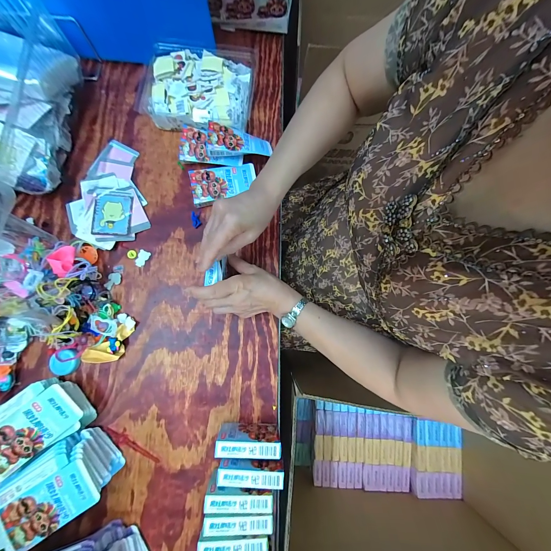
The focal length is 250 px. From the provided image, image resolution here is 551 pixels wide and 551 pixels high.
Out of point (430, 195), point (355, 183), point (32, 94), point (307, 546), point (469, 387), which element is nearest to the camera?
point (430, 195)

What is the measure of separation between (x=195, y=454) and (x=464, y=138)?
0.521 metres

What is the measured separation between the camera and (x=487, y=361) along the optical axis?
0.190m

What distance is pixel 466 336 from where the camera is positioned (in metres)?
0.191

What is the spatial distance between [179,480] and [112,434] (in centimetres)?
13.3

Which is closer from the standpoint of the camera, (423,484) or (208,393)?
(208,393)

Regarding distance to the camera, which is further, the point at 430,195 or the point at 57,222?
the point at 57,222

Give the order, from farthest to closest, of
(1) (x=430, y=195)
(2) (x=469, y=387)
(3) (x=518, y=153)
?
(2) (x=469, y=387), (1) (x=430, y=195), (3) (x=518, y=153)

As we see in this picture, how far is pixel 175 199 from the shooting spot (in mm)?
484

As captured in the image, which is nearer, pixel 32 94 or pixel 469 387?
pixel 469 387

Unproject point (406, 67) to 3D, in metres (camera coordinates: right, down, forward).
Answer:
(0.125, -0.198, 0.236)

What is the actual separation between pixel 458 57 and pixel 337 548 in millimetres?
779

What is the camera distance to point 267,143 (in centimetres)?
49.6

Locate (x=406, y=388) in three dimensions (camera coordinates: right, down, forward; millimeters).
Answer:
(160, 138, 303)

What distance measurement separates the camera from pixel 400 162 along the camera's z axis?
21.6 centimetres

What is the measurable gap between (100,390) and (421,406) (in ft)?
1.581

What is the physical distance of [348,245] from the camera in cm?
36.8

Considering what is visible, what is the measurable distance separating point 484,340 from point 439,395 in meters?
0.134

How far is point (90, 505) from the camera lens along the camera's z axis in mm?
343

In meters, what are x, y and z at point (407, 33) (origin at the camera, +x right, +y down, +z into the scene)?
(0.121, -0.221, 0.225)

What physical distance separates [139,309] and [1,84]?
448 millimetres

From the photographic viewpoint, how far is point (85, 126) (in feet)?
1.677

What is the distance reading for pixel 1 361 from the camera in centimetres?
40.2
